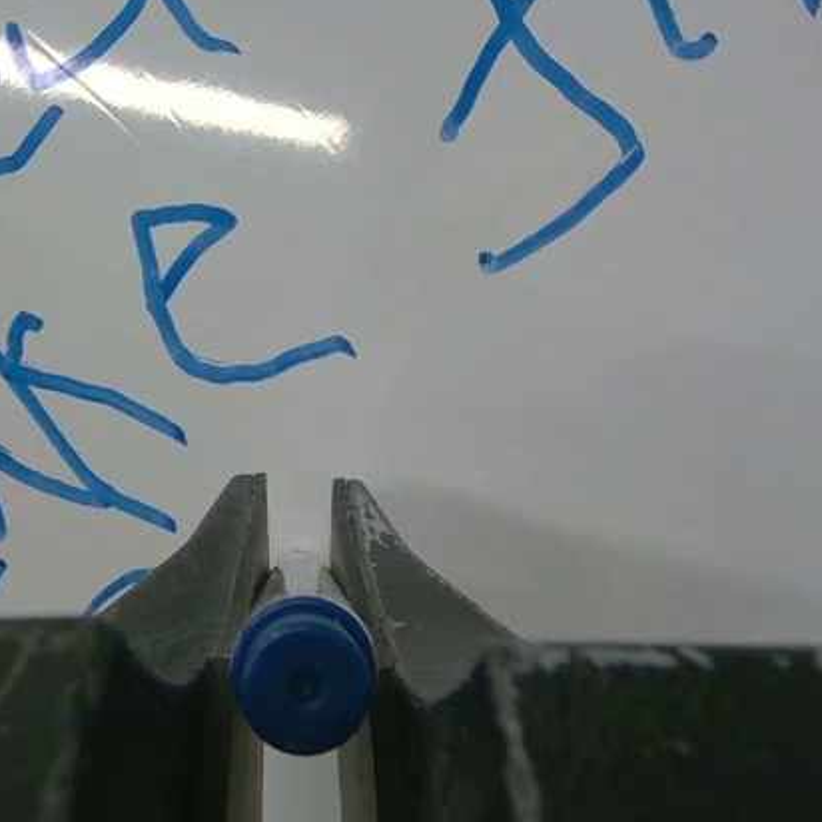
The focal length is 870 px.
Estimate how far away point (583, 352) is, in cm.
17.1
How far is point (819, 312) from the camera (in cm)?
16.4
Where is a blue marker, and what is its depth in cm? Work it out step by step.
Location: (302, 663)
Opposite edges: (269, 742), (342, 596)
Span in the image = sqrt((342 - 269)^2 + (742 - 596)^2) = 163 px
True span: about 1.4 cm
Depth = focal length * true span / span in the image = 870 * 1.4 / 163 = 7.5 cm
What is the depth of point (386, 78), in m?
0.171
